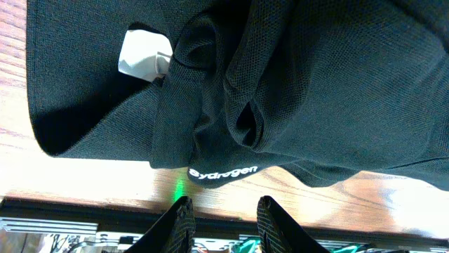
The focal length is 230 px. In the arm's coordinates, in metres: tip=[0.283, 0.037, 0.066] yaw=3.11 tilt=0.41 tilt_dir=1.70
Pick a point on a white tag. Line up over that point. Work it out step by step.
White tag: at (147, 52)
Spot straight below the gripper: (218, 109)
Offset right in the image ~ -0.038 m
Offset up in the image ~ 0.027 m
Image right, in the arm's axes = (cos(yaw), sin(yaw)) = (cos(3.11), sin(3.11)) = (-1.000, 0.032)
Image up, in the arm's axes = (-sin(yaw), cos(yaw)) = (-0.032, -1.000)
Move = offset right * image right + offset up * image up = -0.038 * (-1.000, 0.032) + 0.027 * (-0.032, -1.000) = (0.037, -0.028) m
Goal = tip + move = (0.283, 0.037) + (0.037, -0.028) = (0.320, 0.009) m
Length of the move = sqrt(0.037**2 + (-0.028)**2) = 0.046 m
Lined up before the move (within 0.02 m)? 0.046 >= 0.02, so no
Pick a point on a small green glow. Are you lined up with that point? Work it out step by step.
Small green glow: at (178, 190)
Spot straight below the gripper: (218, 109)
Offset right in the image ~ -0.048 m
Offset up in the image ~ -0.156 m
Image right, in the arm's axes = (cos(yaw), sin(yaw)) = (cos(3.11), sin(3.11)) = (-1.000, 0.032)
Image up, in the arm's axes = (-sin(yaw), cos(yaw)) = (-0.032, -1.000)
Move = offset right * image right + offset up * image up = -0.048 * (-1.000, 0.032) + (-0.156) * (-0.032, -1.000) = (0.053, 0.154) m
Goal = tip + move = (0.283, 0.037) + (0.053, 0.154) = (0.336, 0.191) m
Length of the move = sqrt(0.053**2 + 0.154**2) = 0.163 m
Lined up (within 0.02 m)? 0.163 >= 0.02, so no
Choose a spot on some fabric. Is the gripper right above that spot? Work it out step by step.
Fabric: at (303, 87)
Spot straight below the gripper: (218, 109)
Offset right in the image ~ 0.038 m
Offset up in the image ~ 0.028 m
Image right, in the arm's axes = (cos(yaw), sin(yaw)) = (cos(3.11), sin(3.11)) = (-1.000, 0.032)
Image up, in the arm's axes = (-sin(yaw), cos(yaw)) = (-0.032, -1.000)
Move = offset right * image right + offset up * image up = 0.038 * (-1.000, 0.032) + 0.028 * (-0.032, -1.000) = (-0.039, -0.027) m
Goal = tip + move = (0.283, 0.037) + (-0.039, -0.027) = (0.244, 0.010) m
Length of the move = sqrt((-0.039)**2 + (-0.027)**2) = 0.047 m
Lined up (within 0.02 m)? 0.047 >= 0.02, so no
